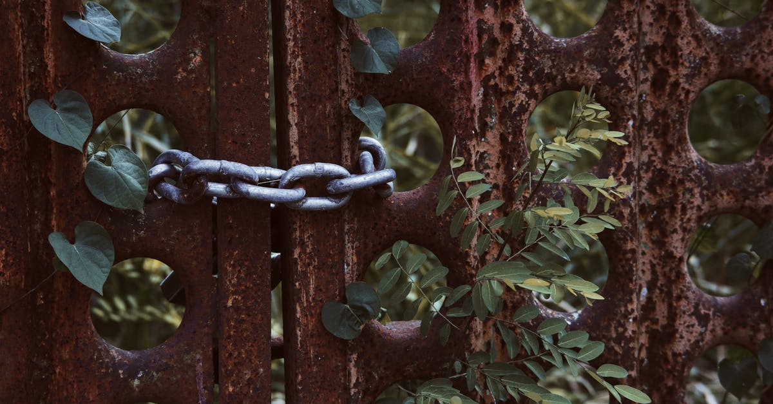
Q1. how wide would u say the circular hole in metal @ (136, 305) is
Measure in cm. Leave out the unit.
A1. 6.2

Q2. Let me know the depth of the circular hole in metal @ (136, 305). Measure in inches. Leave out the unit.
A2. 23.0

